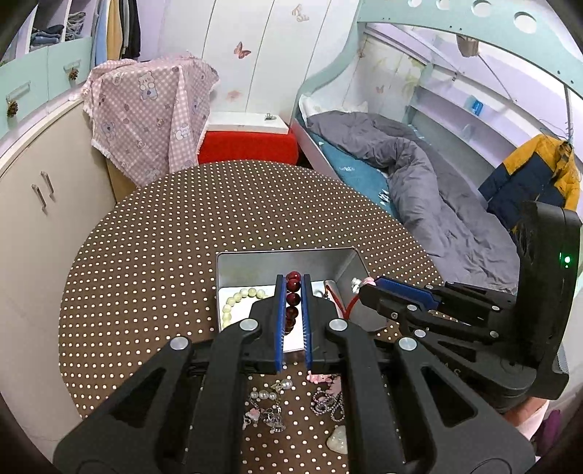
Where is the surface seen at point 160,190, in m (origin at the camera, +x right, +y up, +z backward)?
(-0.214, 0.058, -0.319)

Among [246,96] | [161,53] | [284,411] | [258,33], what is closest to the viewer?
[284,411]

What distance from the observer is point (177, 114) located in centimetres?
75.5

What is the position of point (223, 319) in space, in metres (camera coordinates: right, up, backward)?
(-0.068, -0.093, -0.202)

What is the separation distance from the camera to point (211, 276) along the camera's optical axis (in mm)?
242

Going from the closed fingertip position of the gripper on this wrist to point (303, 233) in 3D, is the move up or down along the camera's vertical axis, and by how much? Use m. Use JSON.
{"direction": "up", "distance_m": 0.024}

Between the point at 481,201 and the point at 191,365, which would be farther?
the point at 481,201

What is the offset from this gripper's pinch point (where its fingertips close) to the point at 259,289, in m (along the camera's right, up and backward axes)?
(-0.036, -0.035, -0.111)

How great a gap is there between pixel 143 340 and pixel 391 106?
7.528ft

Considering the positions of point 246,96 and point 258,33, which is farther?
point 246,96

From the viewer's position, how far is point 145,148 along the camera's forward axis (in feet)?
2.69

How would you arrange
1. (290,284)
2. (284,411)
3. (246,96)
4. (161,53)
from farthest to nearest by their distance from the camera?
(246,96), (161,53), (284,411), (290,284)

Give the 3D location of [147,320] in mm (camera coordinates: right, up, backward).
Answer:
(-150, -98, -183)

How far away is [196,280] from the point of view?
233 millimetres

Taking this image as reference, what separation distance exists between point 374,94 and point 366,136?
29.59 inches

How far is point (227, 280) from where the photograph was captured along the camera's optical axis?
221 millimetres

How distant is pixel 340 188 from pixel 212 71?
1271 millimetres

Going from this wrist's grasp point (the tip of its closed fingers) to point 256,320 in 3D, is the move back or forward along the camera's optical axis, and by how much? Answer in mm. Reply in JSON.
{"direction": "back", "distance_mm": 51}

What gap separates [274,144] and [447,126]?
1.44 metres

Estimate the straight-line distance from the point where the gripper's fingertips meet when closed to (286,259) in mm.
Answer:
87

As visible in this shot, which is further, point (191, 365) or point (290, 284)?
point (290, 284)

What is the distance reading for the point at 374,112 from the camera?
69.75 inches

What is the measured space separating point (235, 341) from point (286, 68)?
1757mm

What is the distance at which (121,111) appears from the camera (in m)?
0.67

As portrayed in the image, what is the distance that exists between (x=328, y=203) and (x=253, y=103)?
1.47m

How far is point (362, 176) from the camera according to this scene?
1111 mm

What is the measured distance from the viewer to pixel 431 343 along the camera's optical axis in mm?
83
